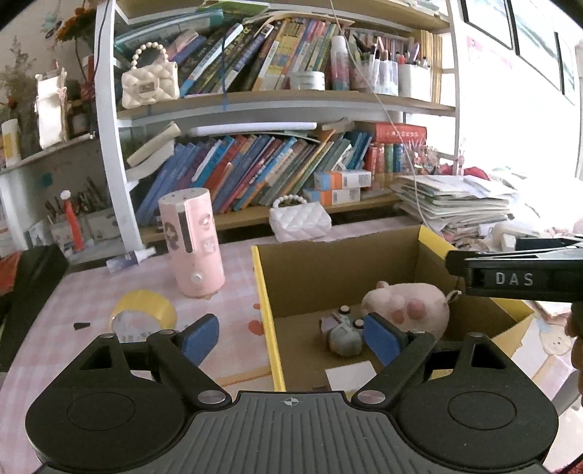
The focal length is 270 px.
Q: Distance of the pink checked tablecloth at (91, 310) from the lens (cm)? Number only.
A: 38.8
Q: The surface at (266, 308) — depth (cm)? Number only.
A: 21.8
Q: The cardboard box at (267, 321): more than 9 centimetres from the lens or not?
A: Yes
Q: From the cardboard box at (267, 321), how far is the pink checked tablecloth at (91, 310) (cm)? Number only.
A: 39.6
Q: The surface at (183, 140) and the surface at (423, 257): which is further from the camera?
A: surface at (183, 140)
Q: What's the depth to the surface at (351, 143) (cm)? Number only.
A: 72.2
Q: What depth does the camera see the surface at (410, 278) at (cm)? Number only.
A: 39.0
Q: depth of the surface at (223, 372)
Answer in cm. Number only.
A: 29.3
